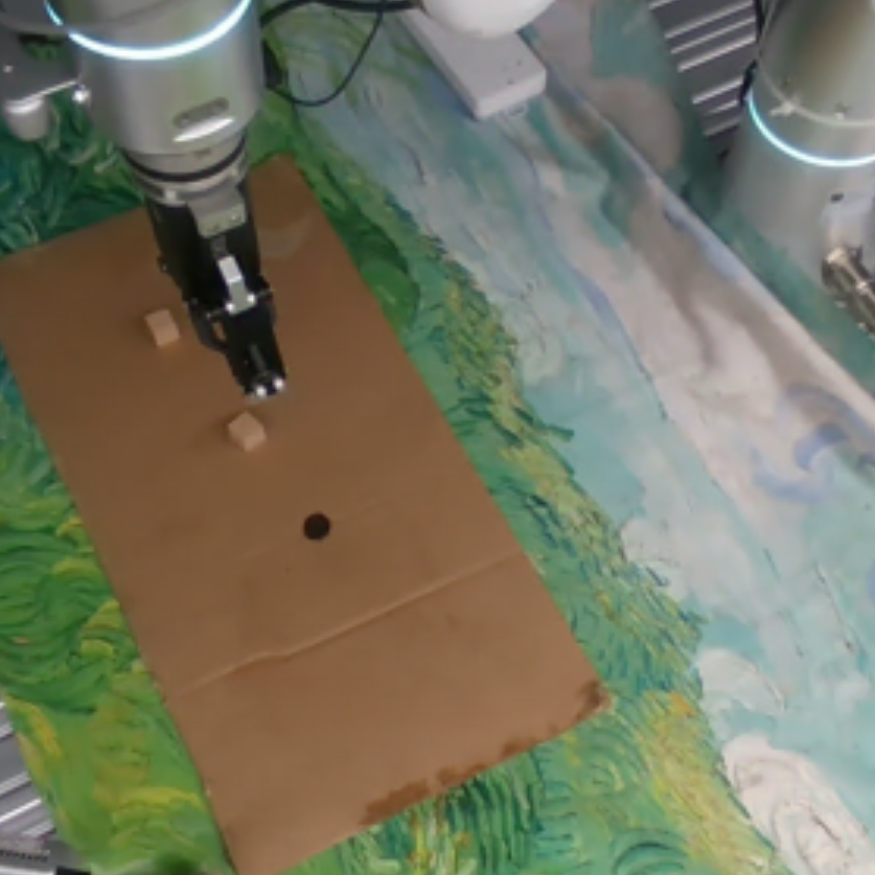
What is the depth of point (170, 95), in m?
0.707
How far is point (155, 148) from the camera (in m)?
0.740
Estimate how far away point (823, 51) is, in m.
1.001
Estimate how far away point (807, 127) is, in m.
1.061
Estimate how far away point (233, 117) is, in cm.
74.3
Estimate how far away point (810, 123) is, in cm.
105.7
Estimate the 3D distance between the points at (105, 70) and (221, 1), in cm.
7.0
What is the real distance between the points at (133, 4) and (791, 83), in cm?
55.3
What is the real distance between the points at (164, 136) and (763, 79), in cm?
52.1
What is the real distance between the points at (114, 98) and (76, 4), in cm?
6.0
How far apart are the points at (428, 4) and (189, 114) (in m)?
0.148
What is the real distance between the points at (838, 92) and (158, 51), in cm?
54.0
